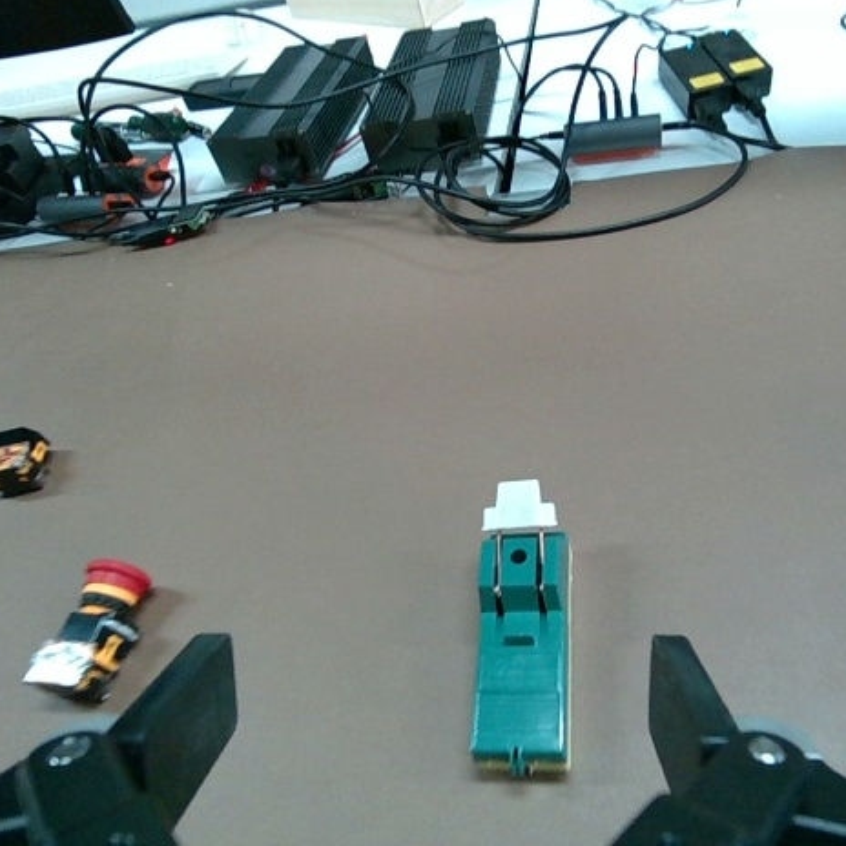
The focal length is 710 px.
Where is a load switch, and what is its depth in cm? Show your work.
Position in the image: (522, 655)
Edge pixels: (520, 480), (520, 777)
Size in the image = 777 − 480 = 297 px
Actual size ≈ 14.2 cm
Depth = focal length × actual size / size in the image = 710 × 14.2 / 297 = 33.9 cm
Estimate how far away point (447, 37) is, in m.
0.822
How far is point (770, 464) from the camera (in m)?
0.424
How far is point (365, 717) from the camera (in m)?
0.367
